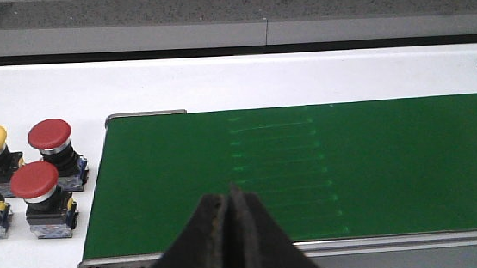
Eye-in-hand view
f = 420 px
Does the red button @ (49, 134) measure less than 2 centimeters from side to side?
No.
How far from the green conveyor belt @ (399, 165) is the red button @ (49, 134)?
roughly 31.5 centimeters
